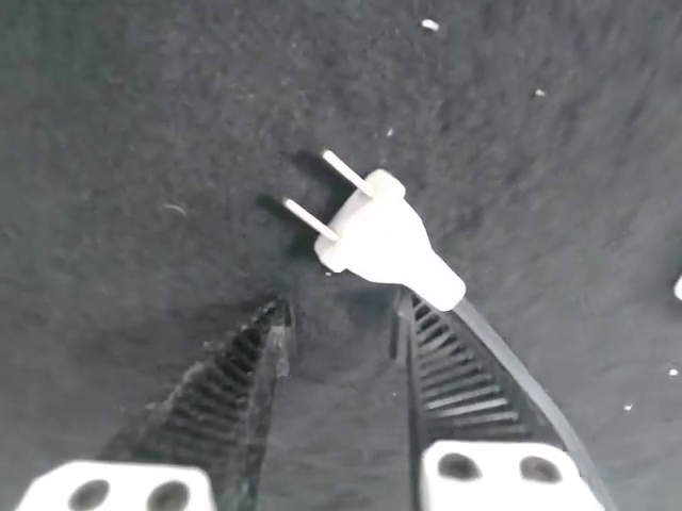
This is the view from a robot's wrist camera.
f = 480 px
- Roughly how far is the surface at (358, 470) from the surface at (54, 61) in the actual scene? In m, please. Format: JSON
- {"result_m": 0.140}
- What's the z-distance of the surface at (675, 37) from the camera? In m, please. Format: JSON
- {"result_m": 0.111}
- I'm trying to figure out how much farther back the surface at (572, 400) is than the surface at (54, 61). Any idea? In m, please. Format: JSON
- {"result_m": 0.070}
